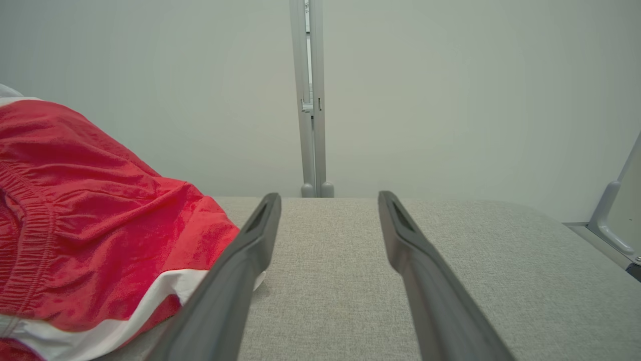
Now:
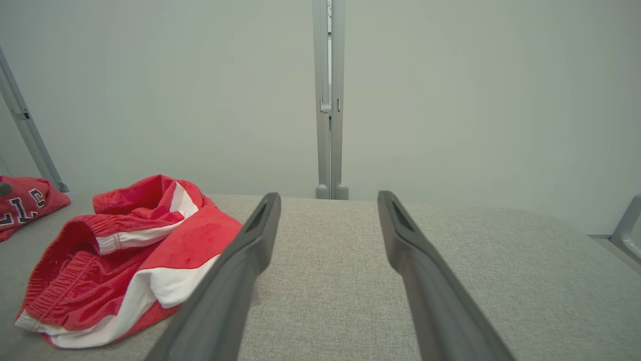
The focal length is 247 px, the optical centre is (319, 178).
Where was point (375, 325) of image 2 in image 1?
[352, 317]
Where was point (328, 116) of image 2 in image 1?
[310, 115]
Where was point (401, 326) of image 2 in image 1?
[378, 317]
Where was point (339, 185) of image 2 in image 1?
[324, 184]
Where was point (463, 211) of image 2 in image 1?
[441, 204]
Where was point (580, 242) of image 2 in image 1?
[552, 229]
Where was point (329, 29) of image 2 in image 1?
[307, 28]
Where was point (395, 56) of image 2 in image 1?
[373, 54]
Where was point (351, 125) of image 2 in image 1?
[333, 124]
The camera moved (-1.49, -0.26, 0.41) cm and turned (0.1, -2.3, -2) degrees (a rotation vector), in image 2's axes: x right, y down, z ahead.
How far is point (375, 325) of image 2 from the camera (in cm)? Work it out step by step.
Match in image 1: (352, 317)
Lens distortion: small
Without the rotation = (352, 317) rotated by (-0.1, 2.3, 2) degrees = (357, 320)
Shift in x = 357 − 375 = -18 px
Pixels from centre = 357 − 319 = 38 px
Depth = (focal length × move right − pixels from centre × move ahead) / shift = (247 × (-1.49) − 38 × 0.41) / (-18) = (-368.03 − 15.58) / (-18) = -383.61 / (-18) = 21.3 cm
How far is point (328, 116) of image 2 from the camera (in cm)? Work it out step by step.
Match in image 1: (310, 115)
Lens distortion: small
Without the rotation = (310, 115) rotated by (-0.1, 2.3, 2) degrees = (322, 115)
Shift in x = 322 − 328 = -6 px, too small to triangulate
Depth ≈ 63.9 cm
